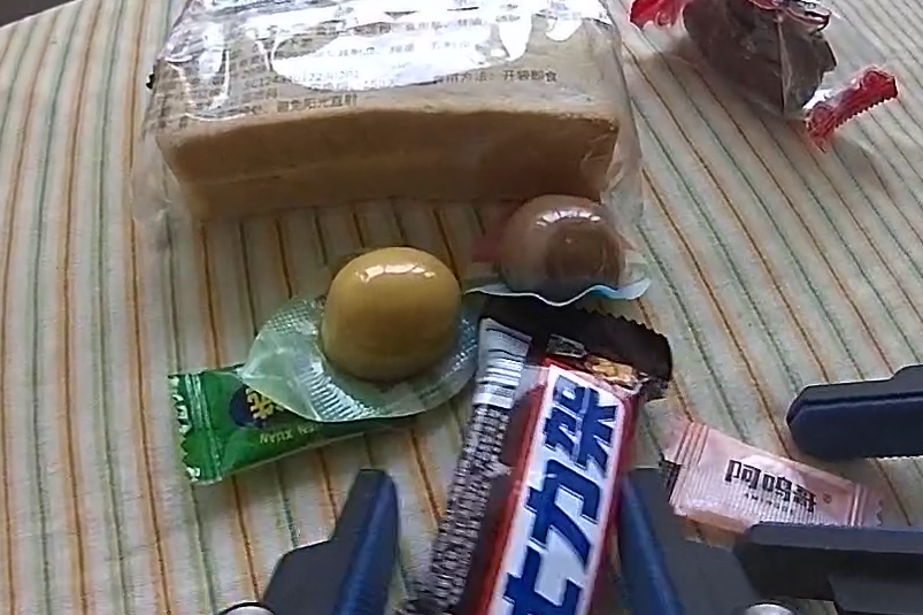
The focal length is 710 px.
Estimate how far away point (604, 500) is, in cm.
11.5
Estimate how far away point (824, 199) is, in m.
0.181
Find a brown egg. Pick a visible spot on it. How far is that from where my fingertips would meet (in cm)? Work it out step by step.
Where the fingertips would meet: pixel (507, 490), depth ≈ 13.1 cm
Brown egg: pixel (390, 313), depth ≈ 13.3 cm
Forward = object depth - fingertip depth = 13.3 - 13.1 = 0.2 cm
Right of the fingertips ≈ -2.2 cm
Down from the fingertips ≈ -3.3 cm
Distance = √(forward² + right² + down²) = √(0.2² + (-2.2)² + (-3.3)²) = 4.0 cm
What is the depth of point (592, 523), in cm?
11.3
